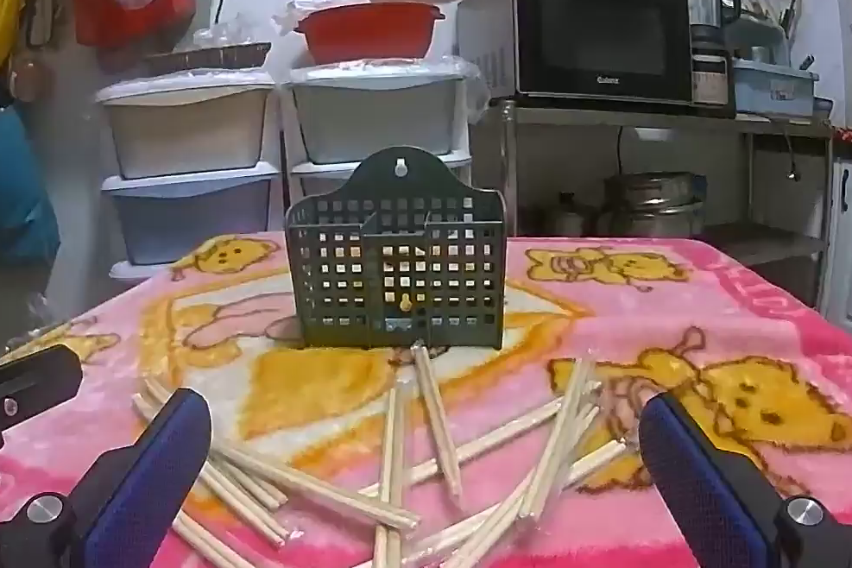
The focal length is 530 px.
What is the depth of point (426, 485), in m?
0.257
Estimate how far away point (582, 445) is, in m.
0.281
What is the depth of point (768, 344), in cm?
36.9
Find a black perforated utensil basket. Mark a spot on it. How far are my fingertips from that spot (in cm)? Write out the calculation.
Where the fingertips would meet: pixel (429, 397), depth ≈ 12.9 cm
Black perforated utensil basket: pixel (398, 258), depth ≈ 41.9 cm
Ahead = object depth - fingertip depth = 41.9 - 12.9 = 29.0 cm
Right of the fingertips ≈ -2.2 cm
Down from the fingertips ≈ -3.1 cm
Total distance = √(ahead² + right² + down²) = √(29.0² + (-2.2)² + (-3.1)²) = 29.2 cm
